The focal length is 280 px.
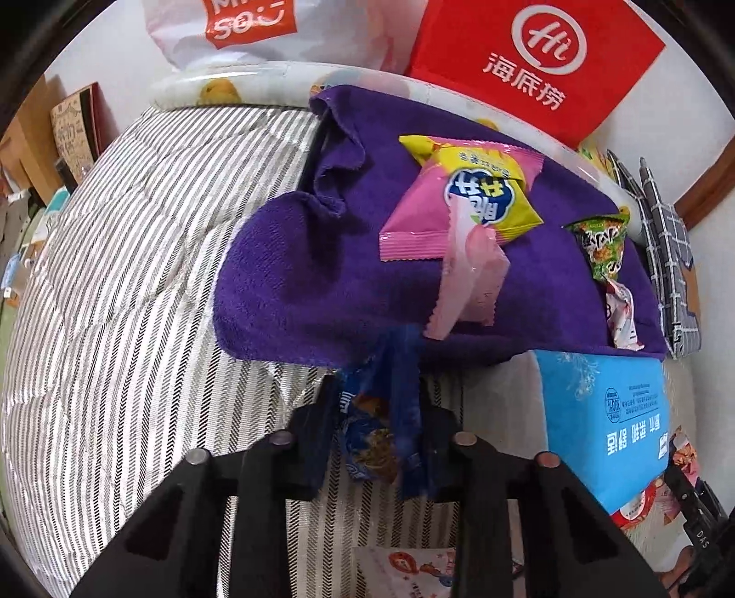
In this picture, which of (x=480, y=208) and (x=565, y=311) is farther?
(x=565, y=311)

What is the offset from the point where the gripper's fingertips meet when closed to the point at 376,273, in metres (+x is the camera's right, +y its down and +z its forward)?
(0.002, -0.056, 0.020)

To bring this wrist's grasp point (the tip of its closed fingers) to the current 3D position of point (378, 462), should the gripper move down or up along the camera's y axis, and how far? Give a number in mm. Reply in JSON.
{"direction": "down", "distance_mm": 23}

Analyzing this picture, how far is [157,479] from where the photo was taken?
0.087m

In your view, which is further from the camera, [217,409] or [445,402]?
[445,402]

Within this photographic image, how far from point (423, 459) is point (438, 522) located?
0.233 ft

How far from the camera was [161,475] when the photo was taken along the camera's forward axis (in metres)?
0.088

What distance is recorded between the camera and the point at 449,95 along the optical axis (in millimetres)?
190

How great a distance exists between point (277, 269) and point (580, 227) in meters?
0.262

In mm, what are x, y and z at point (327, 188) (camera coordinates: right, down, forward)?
(-26, -69, 145)

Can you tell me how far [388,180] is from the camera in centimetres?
18.1

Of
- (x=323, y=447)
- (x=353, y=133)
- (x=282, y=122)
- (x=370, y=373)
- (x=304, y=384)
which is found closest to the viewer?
(x=323, y=447)

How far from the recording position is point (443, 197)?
0.436 ft

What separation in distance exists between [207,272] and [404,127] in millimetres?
189

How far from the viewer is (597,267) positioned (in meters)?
0.199

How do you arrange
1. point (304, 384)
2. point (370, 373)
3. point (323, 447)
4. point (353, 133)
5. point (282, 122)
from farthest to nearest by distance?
point (282, 122), point (353, 133), point (304, 384), point (370, 373), point (323, 447)

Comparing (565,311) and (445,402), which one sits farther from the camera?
(565,311)

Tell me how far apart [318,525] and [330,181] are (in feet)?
0.580

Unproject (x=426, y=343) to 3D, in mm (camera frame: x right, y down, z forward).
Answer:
(19, 11, 102)

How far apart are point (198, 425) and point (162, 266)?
0.091 m

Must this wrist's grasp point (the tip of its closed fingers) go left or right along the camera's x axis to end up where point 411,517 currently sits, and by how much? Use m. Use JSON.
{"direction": "right", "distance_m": 0.018}

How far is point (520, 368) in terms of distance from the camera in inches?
3.97

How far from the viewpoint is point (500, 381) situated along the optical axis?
0.112m

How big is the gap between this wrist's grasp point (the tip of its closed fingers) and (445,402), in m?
0.039

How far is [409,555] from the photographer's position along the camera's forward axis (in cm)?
8.3

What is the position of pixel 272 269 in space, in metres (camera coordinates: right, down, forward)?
(-0.037, -0.016, 0.100)

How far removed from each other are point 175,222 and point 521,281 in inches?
9.20
